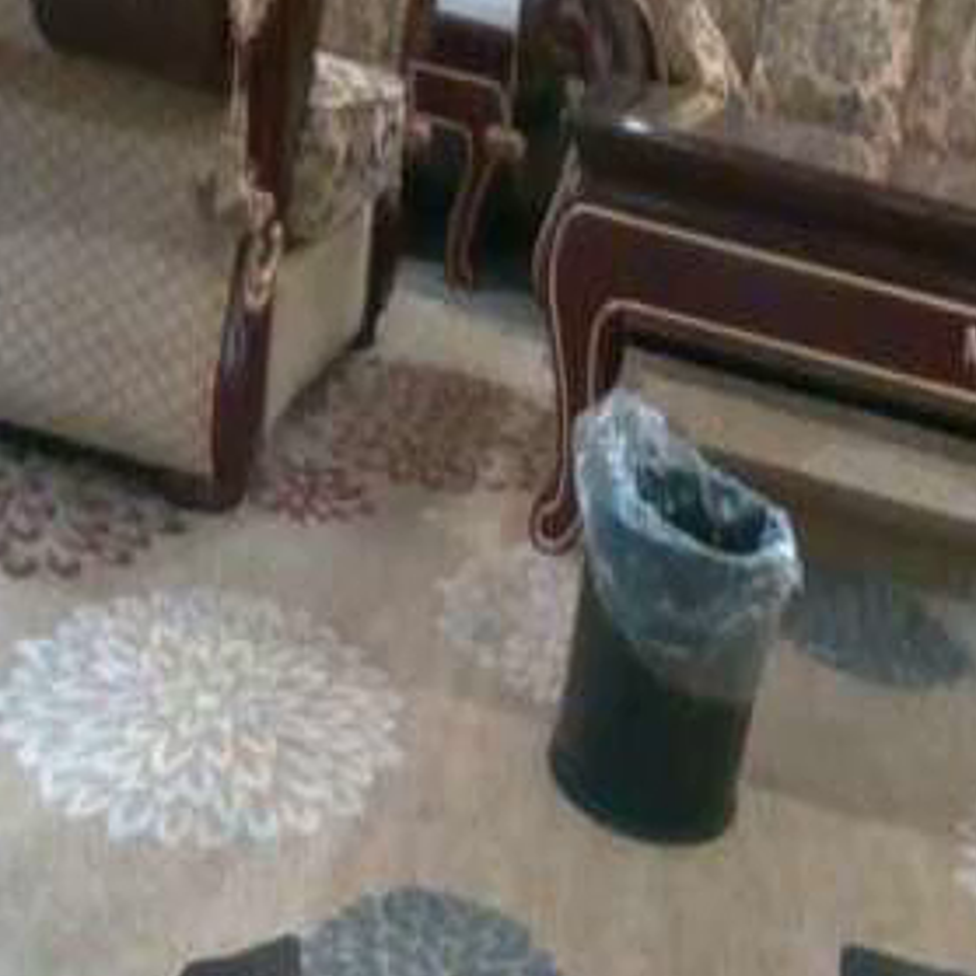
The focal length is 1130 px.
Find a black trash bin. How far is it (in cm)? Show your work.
Pixel: (690, 582)
Edge pixels: (579, 612), (774, 628)
Size in pixels = √((774 − 579)² + (628 − 612)²) = 196 px
True size ≈ 21.3 cm
Distance = focal length × true size ÷ size in pixels = 1130 × 21.3 ÷ 196 = 122.8 cm
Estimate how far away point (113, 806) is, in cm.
114.4
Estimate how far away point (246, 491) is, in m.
1.758
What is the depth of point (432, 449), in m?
2.064
